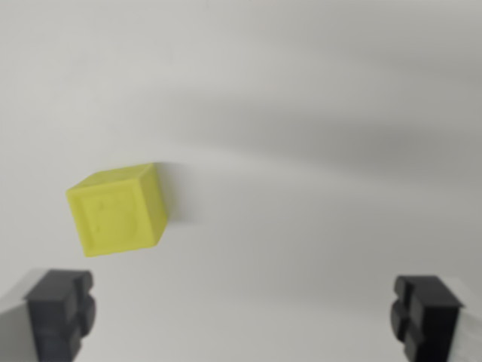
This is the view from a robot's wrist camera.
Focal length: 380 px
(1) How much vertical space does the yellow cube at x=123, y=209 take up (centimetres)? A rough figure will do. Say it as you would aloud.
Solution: Five centimetres.
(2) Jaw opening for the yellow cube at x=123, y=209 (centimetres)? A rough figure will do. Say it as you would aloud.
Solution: Seven centimetres.
